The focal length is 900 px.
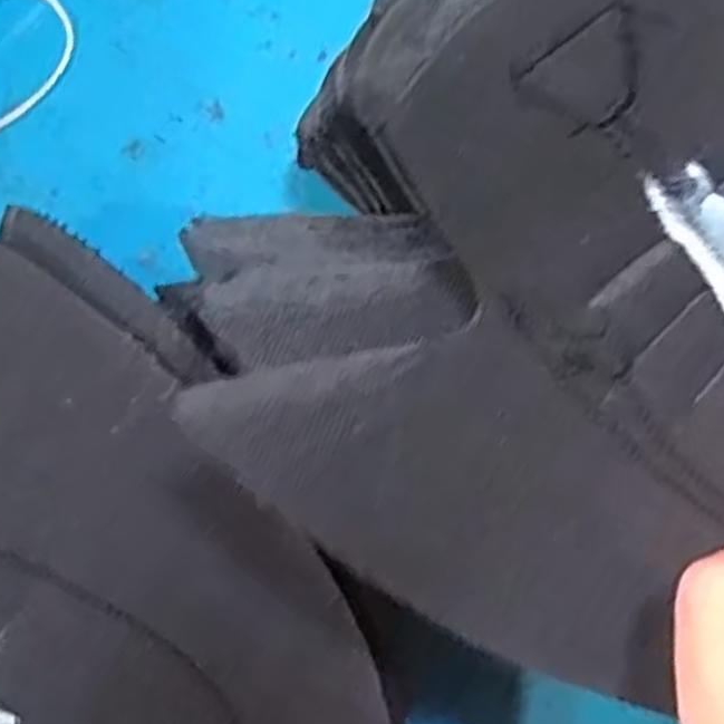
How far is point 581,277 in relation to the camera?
0.573ft

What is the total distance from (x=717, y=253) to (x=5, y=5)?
0.23 metres

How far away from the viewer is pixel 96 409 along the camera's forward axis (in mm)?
210

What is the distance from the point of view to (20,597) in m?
0.20

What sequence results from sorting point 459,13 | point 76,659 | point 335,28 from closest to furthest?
point 459,13 < point 76,659 < point 335,28

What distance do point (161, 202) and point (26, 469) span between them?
0.09 m

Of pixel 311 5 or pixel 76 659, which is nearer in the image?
pixel 76 659

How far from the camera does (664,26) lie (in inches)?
7.06

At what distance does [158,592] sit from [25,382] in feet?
0.20

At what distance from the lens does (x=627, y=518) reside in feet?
0.57

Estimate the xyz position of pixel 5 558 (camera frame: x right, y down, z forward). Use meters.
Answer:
(-0.078, 0.043, 0.204)

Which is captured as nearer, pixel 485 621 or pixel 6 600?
pixel 485 621

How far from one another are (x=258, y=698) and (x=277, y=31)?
195mm

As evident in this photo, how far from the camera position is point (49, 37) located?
0.28 metres

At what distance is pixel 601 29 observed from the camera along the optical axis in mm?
175

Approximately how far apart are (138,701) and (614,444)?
0.11 m

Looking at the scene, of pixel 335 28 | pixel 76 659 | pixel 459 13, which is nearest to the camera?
pixel 459 13

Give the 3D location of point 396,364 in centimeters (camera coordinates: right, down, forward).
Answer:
(0.7, 0.0, 17.3)

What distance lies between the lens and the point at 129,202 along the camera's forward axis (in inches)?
10.61

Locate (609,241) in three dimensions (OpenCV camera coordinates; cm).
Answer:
(5.0, -2.4, 17.5)

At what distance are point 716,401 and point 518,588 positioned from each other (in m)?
0.06

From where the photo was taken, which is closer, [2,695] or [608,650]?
[608,650]

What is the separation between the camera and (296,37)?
0.28m
